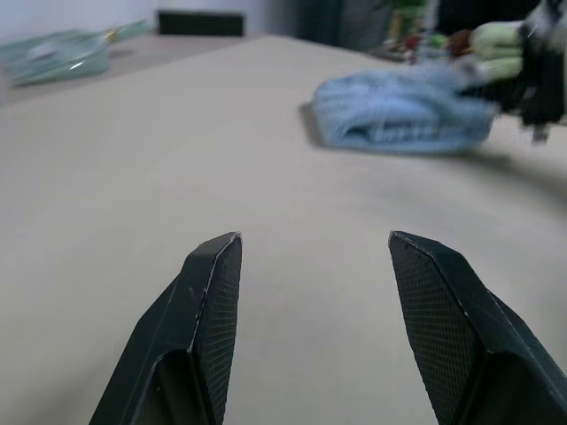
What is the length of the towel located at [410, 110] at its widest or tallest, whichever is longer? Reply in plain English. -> Roughly 7 in.
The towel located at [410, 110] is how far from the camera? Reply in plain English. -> Roughly 14 in from the viewpoint.
